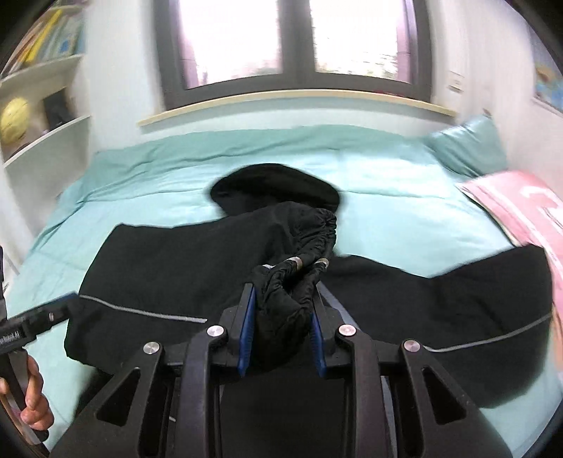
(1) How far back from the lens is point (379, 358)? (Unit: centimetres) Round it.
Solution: 6 centimetres
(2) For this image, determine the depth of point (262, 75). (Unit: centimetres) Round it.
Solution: 67 centimetres
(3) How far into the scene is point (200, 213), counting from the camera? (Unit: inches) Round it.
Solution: 19 inches
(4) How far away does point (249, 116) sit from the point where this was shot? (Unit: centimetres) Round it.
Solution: 69 centimetres
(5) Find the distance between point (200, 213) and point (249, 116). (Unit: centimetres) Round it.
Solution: 44 centimetres
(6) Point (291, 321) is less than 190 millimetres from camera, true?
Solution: yep
